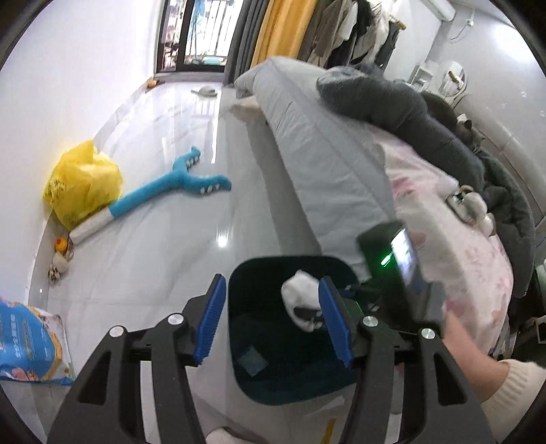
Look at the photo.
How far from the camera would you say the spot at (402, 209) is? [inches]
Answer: 10.9 inches
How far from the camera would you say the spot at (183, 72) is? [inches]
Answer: 58.0 inches
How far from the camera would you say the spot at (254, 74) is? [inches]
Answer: 39.0 inches
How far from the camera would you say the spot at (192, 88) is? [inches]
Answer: 55.6 inches
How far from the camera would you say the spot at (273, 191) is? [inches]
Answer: 32.5 inches
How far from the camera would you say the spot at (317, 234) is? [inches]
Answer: 19.2 inches
